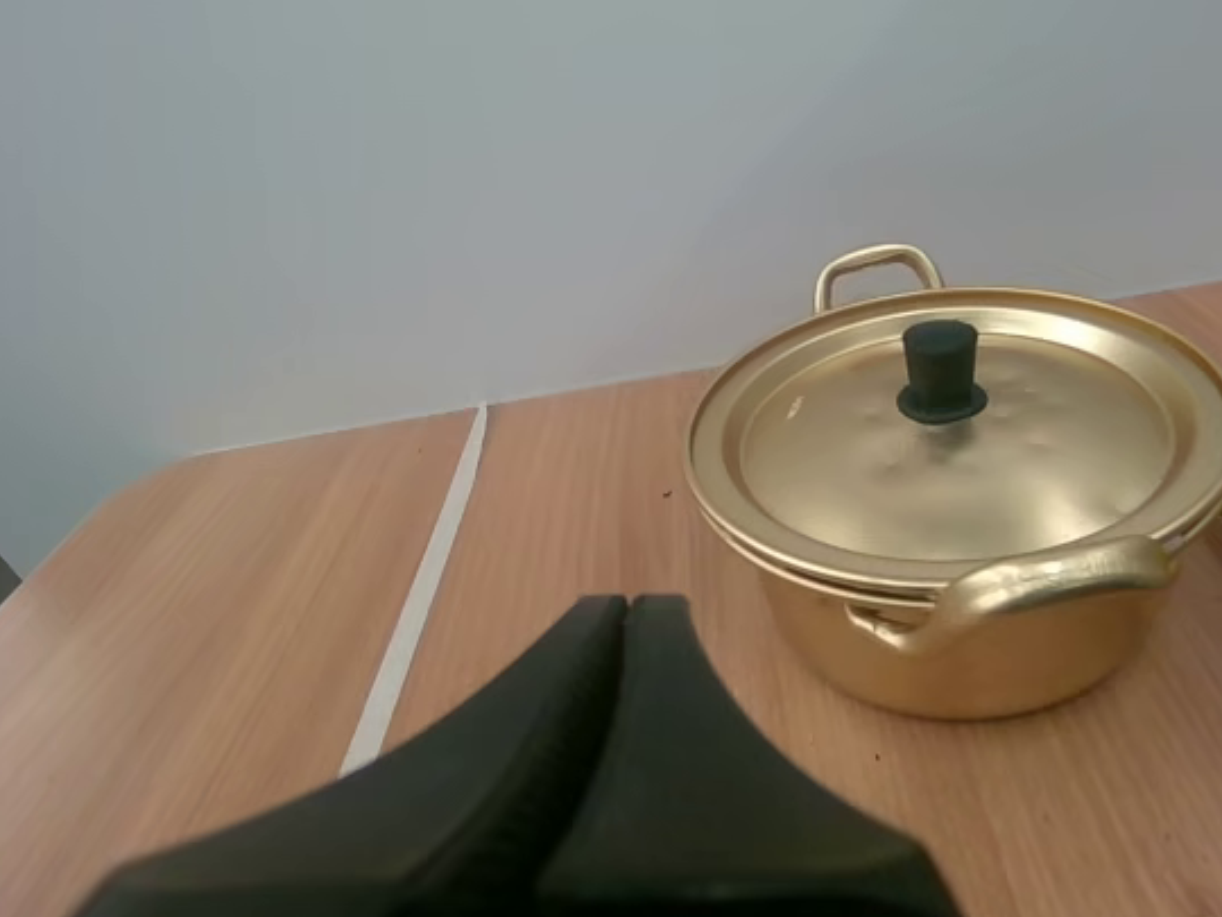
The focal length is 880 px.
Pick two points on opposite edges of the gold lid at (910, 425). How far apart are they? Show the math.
Physical size ≈ 17.1 cm
Opposite edges: (723, 372), (1215, 513)
Apparent size = sqrt((1215 - 723)^2 + (513 - 372)^2) = 512 px
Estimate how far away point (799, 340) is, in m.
0.343
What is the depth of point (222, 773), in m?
0.303
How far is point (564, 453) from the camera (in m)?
0.450
